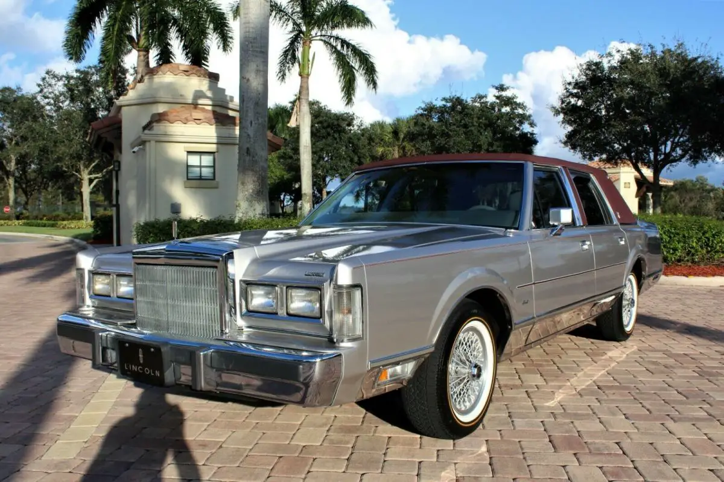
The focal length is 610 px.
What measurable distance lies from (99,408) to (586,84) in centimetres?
2658

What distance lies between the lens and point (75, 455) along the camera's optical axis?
11.9 ft

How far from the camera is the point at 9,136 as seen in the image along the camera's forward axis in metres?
51.4

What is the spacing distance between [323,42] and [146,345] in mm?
19017

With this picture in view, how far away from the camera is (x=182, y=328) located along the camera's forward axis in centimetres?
337

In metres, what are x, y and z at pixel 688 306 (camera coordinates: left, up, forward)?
(-4.68, -0.94, 8.77)

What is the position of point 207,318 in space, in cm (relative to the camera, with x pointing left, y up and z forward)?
(82, -41, 324)

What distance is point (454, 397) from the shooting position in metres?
3.69

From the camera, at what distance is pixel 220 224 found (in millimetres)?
11164

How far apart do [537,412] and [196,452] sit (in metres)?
2.29

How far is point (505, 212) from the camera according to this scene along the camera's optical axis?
448 cm

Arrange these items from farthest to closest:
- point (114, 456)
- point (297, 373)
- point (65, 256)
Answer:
point (65, 256) > point (114, 456) > point (297, 373)

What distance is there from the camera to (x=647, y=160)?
26.5 m

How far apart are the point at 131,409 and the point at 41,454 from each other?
2.70ft

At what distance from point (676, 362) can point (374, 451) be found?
342cm

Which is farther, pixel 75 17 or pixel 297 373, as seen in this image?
pixel 75 17

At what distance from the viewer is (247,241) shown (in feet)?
12.1

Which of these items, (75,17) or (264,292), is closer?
(264,292)

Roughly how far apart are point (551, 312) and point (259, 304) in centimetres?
239

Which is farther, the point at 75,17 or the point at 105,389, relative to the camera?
the point at 75,17

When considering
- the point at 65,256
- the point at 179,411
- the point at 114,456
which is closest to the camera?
the point at 114,456

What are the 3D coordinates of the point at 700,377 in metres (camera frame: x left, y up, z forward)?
(-2.81, -1.14, 5.07)

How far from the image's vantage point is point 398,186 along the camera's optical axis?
4.89 meters
